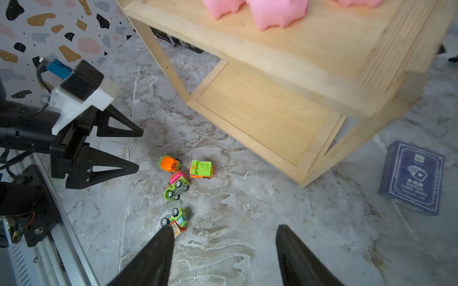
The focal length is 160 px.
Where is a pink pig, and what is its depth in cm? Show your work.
Position in the image: (272, 12)
Endpoints: (252, 15), (304, 15)
Apparent size = 304 - 252 = 52 px
True size: about 4.2 cm
Distance from the camera = focal length * true size / apparent size = 160 * 4.2 / 52 = 12.9 cm
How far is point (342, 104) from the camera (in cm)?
10.0
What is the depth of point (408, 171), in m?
0.24
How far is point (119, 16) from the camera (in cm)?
58.0
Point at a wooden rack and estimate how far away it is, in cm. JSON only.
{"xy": [346, 63], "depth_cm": 11.1}
